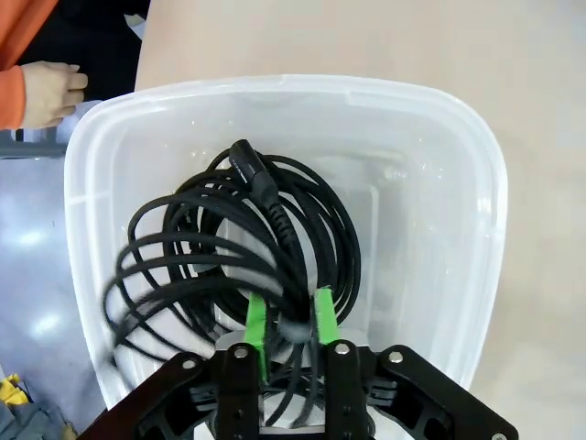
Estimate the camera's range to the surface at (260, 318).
~127 mm

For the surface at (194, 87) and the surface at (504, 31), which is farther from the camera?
the surface at (504, 31)

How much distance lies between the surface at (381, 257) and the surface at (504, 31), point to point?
~200 mm

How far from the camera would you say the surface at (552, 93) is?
~182 mm

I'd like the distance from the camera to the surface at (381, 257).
~234 mm

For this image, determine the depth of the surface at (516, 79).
~188 mm

